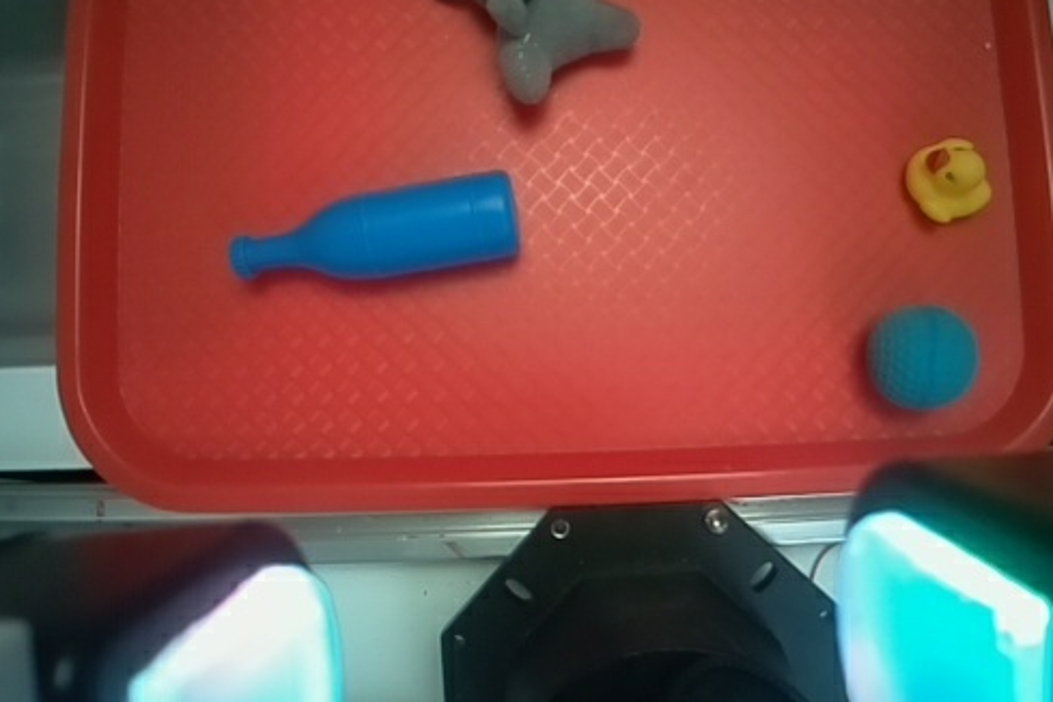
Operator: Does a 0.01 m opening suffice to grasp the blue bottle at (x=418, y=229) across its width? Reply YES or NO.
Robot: NO.
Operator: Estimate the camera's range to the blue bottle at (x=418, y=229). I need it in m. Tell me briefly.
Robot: 0.252 m.
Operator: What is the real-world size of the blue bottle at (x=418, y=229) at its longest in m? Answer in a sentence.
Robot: I'd say 0.109 m.
